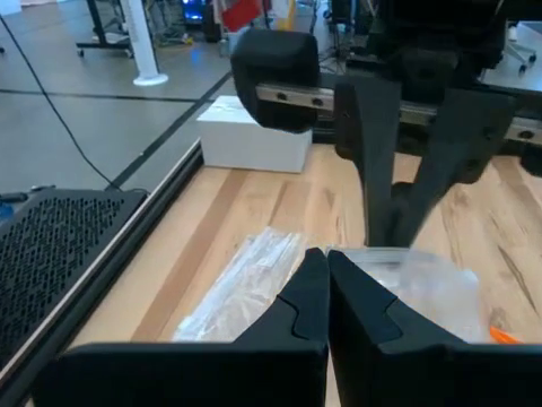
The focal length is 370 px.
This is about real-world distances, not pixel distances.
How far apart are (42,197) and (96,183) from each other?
1.252 meters

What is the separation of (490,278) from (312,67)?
322mm

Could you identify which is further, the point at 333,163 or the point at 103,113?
the point at 103,113

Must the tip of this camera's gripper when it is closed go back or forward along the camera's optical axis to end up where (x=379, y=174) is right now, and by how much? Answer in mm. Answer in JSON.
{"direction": "forward", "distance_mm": 41}

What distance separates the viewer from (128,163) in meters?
2.169

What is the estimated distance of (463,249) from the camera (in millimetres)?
409

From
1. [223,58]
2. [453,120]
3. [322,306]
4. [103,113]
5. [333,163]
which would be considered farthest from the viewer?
[223,58]

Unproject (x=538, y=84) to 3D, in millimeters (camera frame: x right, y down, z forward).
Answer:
(2113, -944, 2743)

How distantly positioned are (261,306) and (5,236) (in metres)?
0.615

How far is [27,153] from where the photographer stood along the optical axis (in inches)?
92.80

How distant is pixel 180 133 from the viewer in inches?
96.72

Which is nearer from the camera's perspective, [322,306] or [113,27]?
[322,306]

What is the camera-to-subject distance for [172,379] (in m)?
0.036

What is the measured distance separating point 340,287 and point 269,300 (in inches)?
11.69

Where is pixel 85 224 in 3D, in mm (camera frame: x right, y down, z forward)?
(-362, 41, 737)

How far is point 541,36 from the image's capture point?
366.2 centimetres

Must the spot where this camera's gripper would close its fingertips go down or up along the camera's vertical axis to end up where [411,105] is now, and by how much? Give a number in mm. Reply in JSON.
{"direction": "up", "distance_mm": 67}

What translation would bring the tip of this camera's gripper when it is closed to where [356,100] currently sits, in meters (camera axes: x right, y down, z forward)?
(0.021, -0.066, 0.052)

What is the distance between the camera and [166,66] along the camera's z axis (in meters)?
3.786

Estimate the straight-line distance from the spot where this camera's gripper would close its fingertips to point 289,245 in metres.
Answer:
0.322

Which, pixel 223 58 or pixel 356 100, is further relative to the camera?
pixel 223 58

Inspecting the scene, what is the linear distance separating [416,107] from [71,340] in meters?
0.353

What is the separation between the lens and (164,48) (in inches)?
170.18

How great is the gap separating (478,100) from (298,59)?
84 millimetres

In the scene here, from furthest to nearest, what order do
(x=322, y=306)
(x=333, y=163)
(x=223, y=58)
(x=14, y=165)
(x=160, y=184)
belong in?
(x=223, y=58)
(x=14, y=165)
(x=333, y=163)
(x=160, y=184)
(x=322, y=306)

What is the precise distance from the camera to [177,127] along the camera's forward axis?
2.545 m

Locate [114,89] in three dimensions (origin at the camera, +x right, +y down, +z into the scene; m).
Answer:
(-1.345, -0.982, 3.251)
